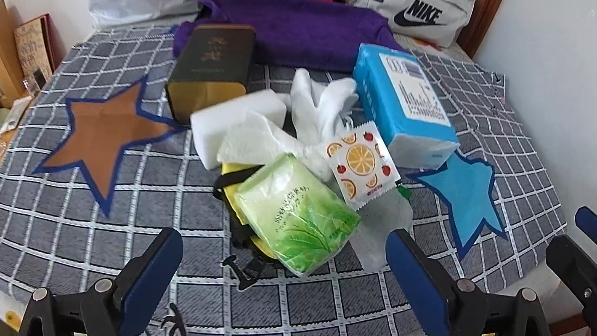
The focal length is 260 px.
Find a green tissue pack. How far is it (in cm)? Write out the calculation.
Position in the image: (289, 209)
Edges: (265, 242), (323, 184)
Span in pixels = sqrt((323 - 265)^2 + (242 - 184)^2) = 82 px
Real span: about 5.4 cm
Depth = focal length * real span / span in pixels = 260 * 5.4 / 82 = 17.1 cm
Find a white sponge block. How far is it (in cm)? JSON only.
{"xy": [210, 123], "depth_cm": 19.8}
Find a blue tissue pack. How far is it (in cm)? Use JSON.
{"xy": [397, 94], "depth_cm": 25.0}
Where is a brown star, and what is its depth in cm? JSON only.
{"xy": [107, 127], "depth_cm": 24.5}
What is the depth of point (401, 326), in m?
0.17
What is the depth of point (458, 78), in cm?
43.1
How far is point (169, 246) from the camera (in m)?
0.09
